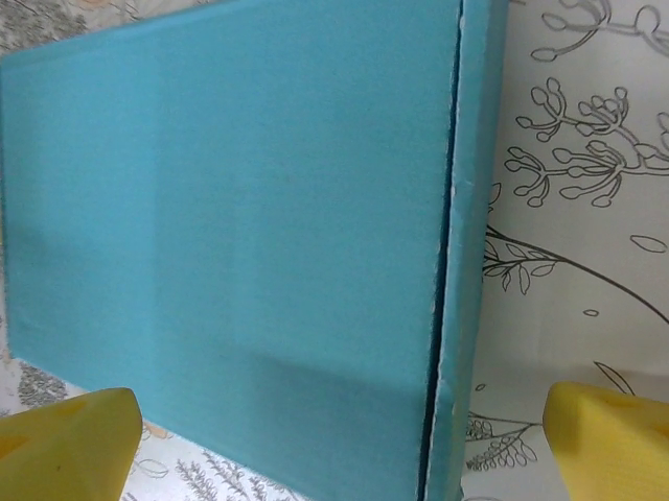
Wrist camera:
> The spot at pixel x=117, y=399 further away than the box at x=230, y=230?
no
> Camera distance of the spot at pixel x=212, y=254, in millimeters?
I'd say 114 millimeters.
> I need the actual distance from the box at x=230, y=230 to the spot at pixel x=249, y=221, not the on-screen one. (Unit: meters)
They're about 0.007 meters apart.
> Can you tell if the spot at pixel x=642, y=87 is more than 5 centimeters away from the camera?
yes
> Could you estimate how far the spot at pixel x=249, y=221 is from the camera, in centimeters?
Roughly 10.6 centimeters from the viewpoint.
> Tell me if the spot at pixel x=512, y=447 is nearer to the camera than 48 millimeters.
no
